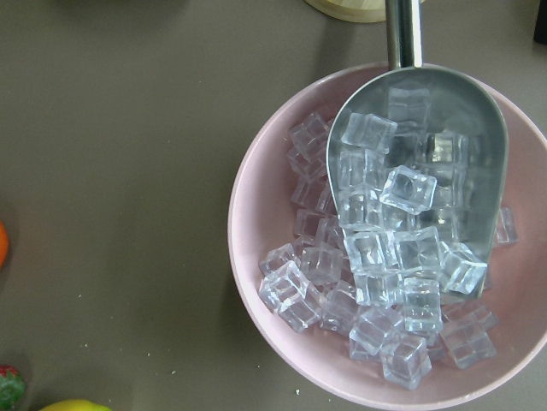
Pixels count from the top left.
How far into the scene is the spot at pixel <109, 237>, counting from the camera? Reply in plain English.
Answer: The camera is separated from the spot at pixel <109, 237> by 327 millimetres.
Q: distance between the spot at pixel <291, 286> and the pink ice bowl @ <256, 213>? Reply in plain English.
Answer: Taking depth into account, the spot at pixel <291, 286> and the pink ice bowl @ <256, 213> are 52 millimetres apart.
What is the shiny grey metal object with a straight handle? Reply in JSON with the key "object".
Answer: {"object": "scoop"}
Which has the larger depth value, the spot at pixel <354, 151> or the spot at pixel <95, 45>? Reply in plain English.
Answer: In terms of distance to the camera, between the spot at pixel <354, 151> and the spot at pixel <95, 45> the larger belongs to the spot at pixel <95, 45>.
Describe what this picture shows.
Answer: A metal scoop rests in a round pink bowl of clear ice cubes, seen from above, with a few colourful items partly visible at the left edge.
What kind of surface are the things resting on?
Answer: They are on a plain grey-brown tabletop.
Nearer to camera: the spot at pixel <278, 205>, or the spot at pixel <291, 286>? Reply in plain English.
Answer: In this photo, of the spot at pixel <278, 205> and the spot at pixel <291, 286>, the one closer to the camera is the spot at pixel <291, 286>.
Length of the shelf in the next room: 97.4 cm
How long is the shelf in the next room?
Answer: 97.4 cm
